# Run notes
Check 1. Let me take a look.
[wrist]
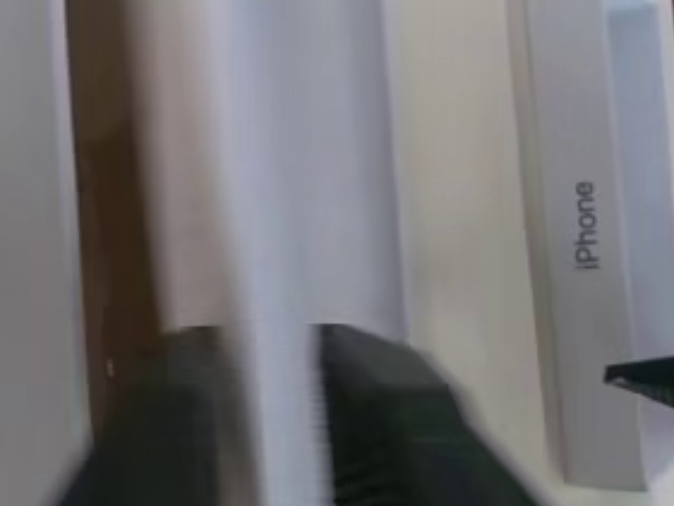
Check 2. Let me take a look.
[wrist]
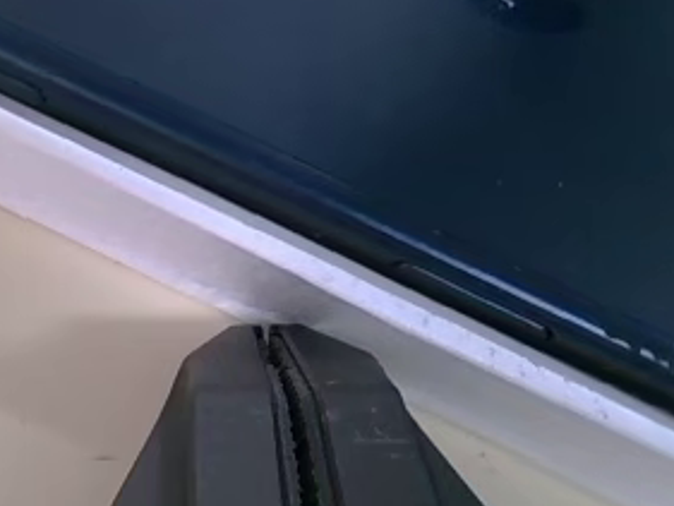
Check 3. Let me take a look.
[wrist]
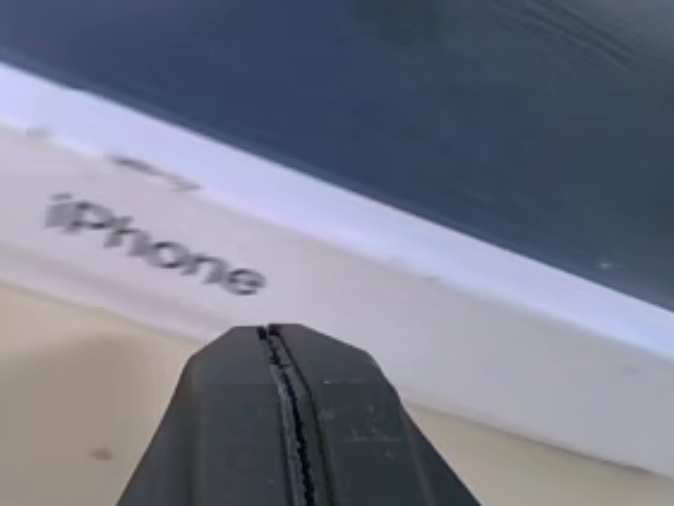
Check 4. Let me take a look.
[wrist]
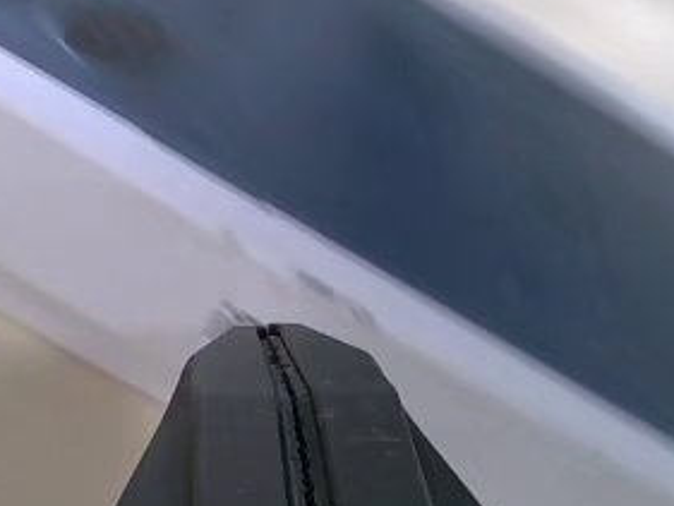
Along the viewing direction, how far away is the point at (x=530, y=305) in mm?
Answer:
118 mm.
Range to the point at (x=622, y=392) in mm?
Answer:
116 mm.
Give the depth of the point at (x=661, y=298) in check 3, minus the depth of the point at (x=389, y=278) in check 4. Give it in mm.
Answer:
20 mm.
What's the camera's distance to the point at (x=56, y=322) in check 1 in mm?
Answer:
115 mm.
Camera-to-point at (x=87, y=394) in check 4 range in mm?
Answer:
122 mm.
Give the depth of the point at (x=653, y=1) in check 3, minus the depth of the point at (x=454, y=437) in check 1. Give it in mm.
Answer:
93 mm.
